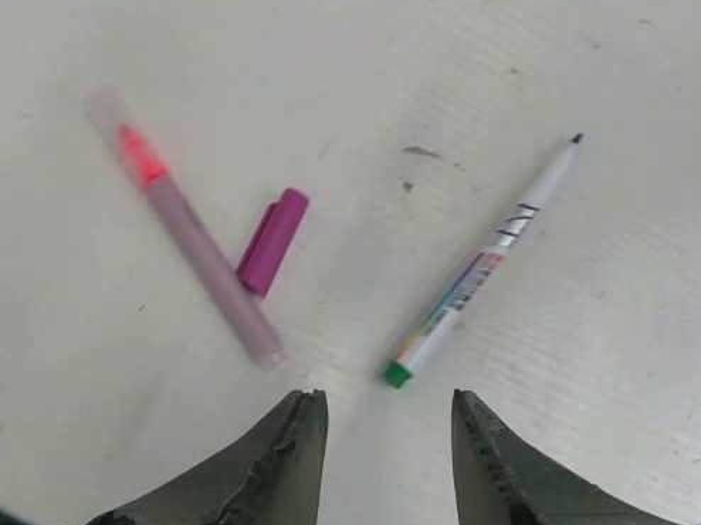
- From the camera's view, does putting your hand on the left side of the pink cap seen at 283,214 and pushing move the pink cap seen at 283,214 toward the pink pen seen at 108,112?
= no
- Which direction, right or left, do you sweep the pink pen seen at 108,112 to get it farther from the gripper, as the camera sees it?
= left
